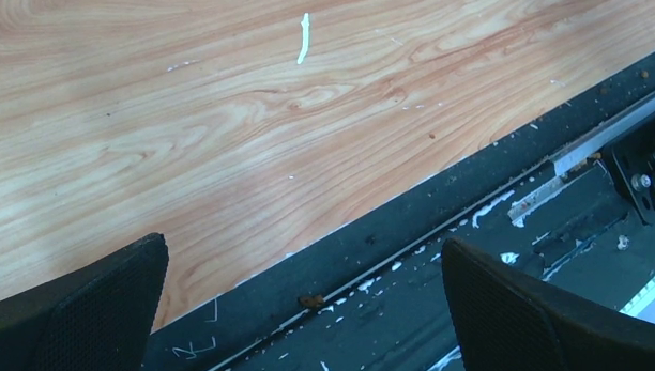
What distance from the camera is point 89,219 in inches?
8.33

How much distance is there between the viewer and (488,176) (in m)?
0.324

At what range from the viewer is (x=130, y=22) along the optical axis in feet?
0.772

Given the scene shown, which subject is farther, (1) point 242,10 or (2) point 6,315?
(1) point 242,10

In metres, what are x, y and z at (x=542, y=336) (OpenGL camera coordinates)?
(0.040, -0.028, -0.089)

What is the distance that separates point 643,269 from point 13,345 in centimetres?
40.9

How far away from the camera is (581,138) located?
37.2 cm

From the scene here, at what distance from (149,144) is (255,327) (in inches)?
4.44

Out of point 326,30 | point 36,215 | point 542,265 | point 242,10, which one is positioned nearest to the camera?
point 36,215

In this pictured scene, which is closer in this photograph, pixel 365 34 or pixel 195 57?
pixel 195 57

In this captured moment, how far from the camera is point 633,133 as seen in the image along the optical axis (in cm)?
37.8

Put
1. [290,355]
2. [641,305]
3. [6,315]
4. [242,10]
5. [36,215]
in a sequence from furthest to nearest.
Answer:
1. [641,305]
2. [242,10]
3. [290,355]
4. [36,215]
5. [6,315]

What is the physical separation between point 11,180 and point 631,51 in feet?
1.534

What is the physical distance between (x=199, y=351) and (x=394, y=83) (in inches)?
7.72

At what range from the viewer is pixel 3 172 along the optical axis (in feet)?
0.656

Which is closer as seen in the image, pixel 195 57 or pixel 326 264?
pixel 195 57

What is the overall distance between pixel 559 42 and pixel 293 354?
0.311 meters

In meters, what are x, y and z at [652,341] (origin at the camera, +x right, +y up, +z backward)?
(0.047, -0.023, -0.069)

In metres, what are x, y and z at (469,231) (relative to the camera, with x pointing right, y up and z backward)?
(0.091, -0.030, -0.302)

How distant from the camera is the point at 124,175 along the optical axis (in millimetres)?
221

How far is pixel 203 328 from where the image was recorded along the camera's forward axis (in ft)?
0.784

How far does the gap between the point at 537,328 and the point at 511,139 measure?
0.890 feet

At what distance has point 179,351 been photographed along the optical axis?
230 millimetres
